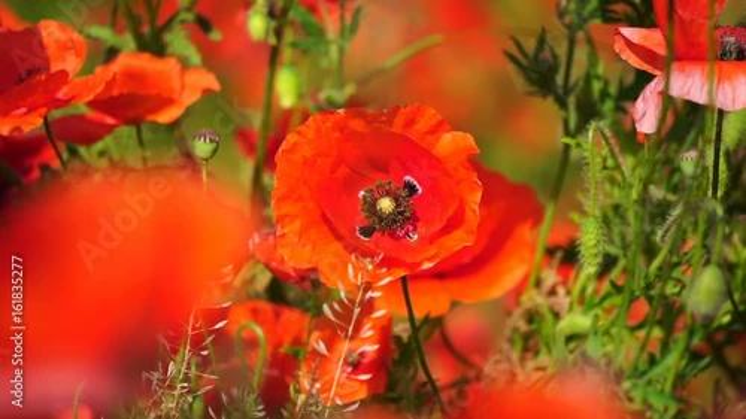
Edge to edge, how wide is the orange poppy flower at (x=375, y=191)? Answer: 2.7 in
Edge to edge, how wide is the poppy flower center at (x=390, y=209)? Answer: 1.0 in
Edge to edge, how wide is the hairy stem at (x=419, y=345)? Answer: 0.1 in
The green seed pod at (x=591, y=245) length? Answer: 0.8 in
